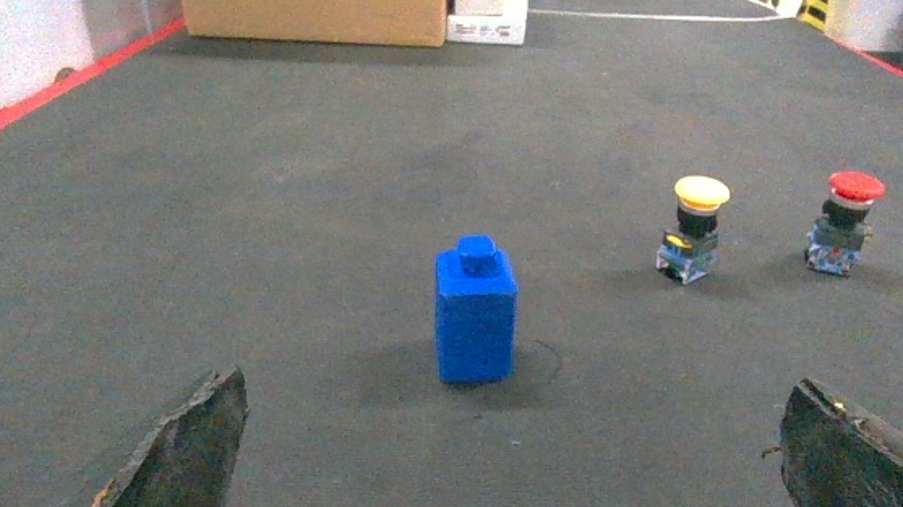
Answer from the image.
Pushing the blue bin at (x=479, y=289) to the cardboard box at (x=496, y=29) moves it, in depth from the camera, farther
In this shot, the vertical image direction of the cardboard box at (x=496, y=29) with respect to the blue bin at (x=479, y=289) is up.
